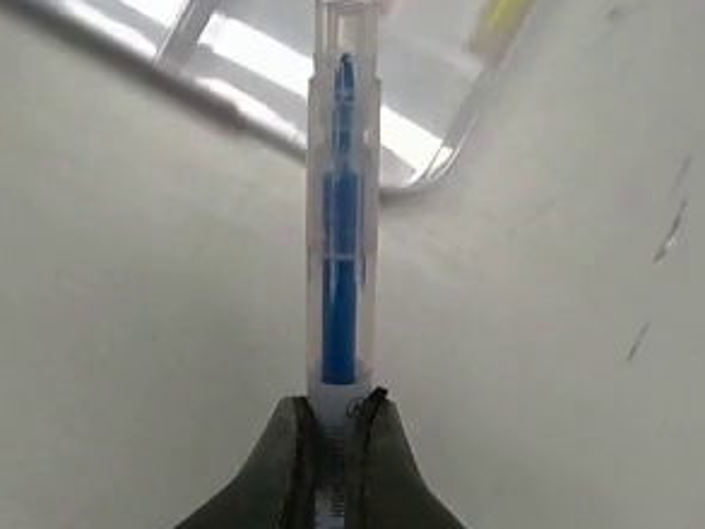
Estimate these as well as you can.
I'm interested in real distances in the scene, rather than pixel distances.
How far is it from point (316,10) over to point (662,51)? roughly 10.5 centimeters
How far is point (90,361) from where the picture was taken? roughly 28.0 centimeters
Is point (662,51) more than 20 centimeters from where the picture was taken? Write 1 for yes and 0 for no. 1
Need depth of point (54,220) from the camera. roughly 27.9 centimeters
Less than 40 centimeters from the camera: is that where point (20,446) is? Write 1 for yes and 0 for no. 1
